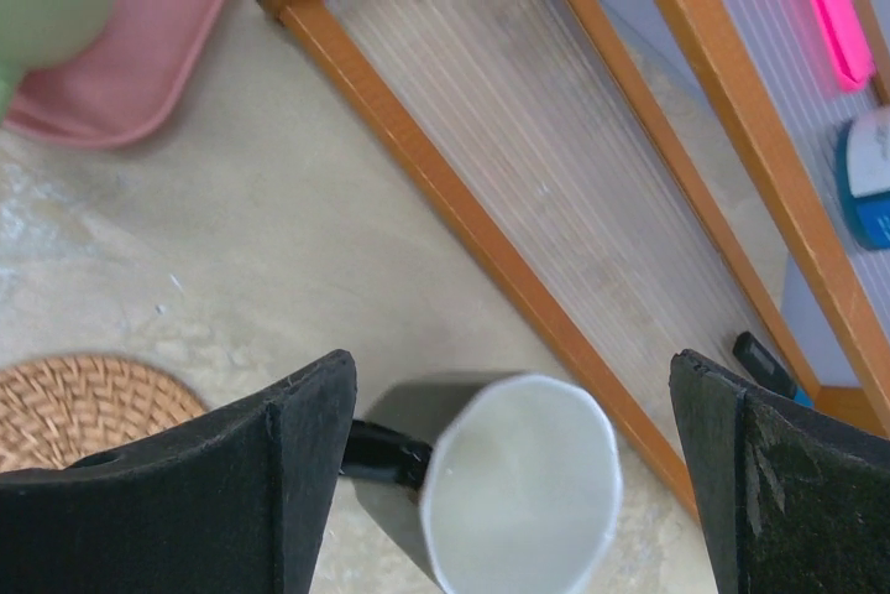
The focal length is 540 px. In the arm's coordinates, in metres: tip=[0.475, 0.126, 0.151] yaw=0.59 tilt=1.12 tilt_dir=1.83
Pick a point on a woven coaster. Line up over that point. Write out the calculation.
Woven coaster: at (73, 405)
Where the gripper would land: (354, 365)
Error right in the picture ≈ -0.107 m
Error up in the picture ≈ -0.016 m
Picture right, in the arm's axes = (cos(yaw), sin(yaw)) = (cos(0.59), sin(0.59)) = (0.831, 0.556)
Picture up, in the arm's axes = (-sin(yaw), cos(yaw)) = (-0.556, 0.831)
Move = error right * picture right + error up * picture up = -0.107 * (0.831, 0.556) + (-0.016) * (-0.556, 0.831) = (-0.080, -0.073) m
New position = tip + move = (0.475, 0.126) + (-0.080, -0.073) = (0.395, 0.053) m
Length of the move = sqrt((-0.080)^2 + (-0.073)^2) = 0.108 m
Lined up already (within 0.02 m)? 0.108 >= 0.02, so no
